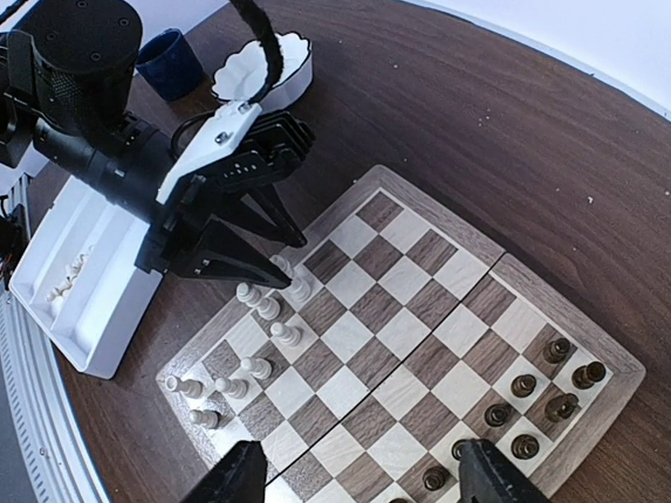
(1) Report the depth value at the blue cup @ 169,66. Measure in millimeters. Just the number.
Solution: 510
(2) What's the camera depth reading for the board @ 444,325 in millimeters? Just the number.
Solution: 273
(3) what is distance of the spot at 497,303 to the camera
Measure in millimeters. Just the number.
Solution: 268
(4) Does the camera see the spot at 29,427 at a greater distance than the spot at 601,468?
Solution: yep
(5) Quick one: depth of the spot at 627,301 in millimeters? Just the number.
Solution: 256
